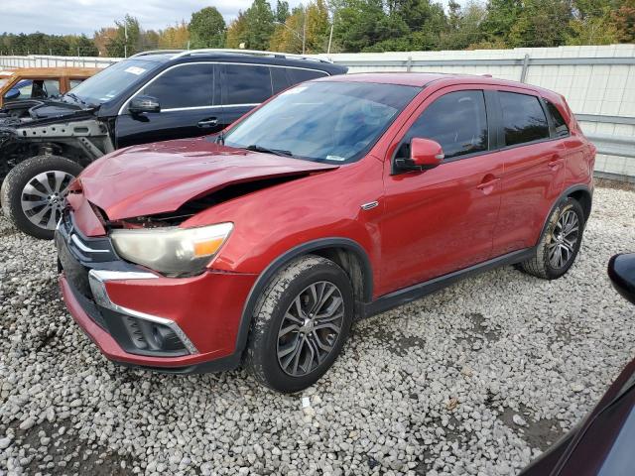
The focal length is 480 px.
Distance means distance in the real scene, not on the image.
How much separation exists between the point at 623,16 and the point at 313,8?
146ft

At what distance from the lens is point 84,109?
5.03 meters

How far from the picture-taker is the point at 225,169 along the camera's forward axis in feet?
8.63

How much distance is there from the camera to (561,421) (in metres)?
2.72

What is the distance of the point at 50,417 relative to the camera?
2508 mm

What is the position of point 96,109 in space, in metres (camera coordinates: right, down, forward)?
(-2.34, -1.36, 5.04)

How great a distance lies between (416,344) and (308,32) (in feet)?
222

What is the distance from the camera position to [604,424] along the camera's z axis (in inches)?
48.4

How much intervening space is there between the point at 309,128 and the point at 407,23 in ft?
181

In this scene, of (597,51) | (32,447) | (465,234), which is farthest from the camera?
(597,51)

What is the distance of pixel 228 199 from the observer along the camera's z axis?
8.07ft

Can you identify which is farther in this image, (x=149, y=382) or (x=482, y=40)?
(x=482, y=40)

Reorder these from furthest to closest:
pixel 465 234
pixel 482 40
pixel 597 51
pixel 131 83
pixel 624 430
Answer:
pixel 482 40 > pixel 597 51 > pixel 131 83 > pixel 465 234 > pixel 624 430

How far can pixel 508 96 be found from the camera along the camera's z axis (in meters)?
3.84

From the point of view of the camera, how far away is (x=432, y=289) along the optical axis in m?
3.33

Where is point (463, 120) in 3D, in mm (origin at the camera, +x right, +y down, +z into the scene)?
(1064, -855, 3461)

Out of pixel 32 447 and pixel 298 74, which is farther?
pixel 298 74

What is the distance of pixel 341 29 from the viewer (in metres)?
56.7

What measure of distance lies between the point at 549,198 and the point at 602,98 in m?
7.19

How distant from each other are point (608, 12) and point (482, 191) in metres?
38.7

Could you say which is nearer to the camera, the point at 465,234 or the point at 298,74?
the point at 465,234

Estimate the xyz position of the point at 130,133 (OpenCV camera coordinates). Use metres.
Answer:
(-2.02, -1.13, 5.15)

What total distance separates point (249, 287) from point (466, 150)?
1.97 metres
